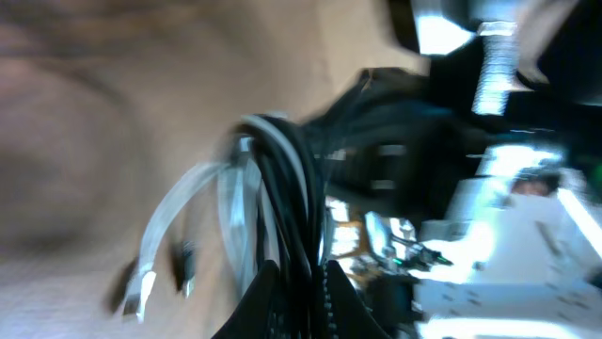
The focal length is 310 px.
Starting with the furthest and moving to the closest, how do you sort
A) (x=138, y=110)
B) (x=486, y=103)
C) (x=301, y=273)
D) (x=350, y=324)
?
(x=138, y=110) > (x=486, y=103) > (x=301, y=273) > (x=350, y=324)

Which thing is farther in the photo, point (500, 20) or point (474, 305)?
point (474, 305)

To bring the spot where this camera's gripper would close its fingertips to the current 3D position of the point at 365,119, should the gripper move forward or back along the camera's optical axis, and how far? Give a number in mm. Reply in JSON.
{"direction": "forward", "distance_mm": 62}

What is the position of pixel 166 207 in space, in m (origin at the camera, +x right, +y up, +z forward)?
(-0.102, -0.028, 0.227)

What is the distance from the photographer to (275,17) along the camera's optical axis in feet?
1.54

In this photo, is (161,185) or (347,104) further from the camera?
(161,185)

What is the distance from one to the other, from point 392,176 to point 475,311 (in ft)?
1.00

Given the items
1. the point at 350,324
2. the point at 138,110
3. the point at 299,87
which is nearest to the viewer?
the point at 350,324

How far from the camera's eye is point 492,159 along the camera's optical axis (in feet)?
0.44

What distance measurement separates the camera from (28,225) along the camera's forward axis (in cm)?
14.3

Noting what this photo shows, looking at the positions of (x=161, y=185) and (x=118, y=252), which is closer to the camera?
(x=118, y=252)

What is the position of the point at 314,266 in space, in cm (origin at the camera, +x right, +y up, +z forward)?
(0.3, -2.6, 8.4)

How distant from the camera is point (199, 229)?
260 mm

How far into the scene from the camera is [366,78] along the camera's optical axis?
19.2cm

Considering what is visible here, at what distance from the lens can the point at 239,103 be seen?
1.130 ft

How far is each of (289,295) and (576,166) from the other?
193 mm

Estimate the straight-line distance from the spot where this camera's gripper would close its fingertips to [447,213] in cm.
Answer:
9.2

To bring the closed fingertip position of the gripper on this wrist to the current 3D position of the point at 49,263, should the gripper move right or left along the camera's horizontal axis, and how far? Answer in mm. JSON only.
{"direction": "left", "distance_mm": 125}

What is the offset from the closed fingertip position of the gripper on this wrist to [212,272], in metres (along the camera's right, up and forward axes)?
(-0.080, -0.058, 0.176)

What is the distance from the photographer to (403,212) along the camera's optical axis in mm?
162

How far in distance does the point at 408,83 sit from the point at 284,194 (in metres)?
0.12

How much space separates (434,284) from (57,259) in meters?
0.41

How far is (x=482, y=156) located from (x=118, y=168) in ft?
0.67

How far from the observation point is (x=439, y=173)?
0.490 feet

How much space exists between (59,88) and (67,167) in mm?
43

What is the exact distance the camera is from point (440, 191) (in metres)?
0.15

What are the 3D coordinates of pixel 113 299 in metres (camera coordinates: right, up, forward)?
(-0.113, -0.077, 0.180)
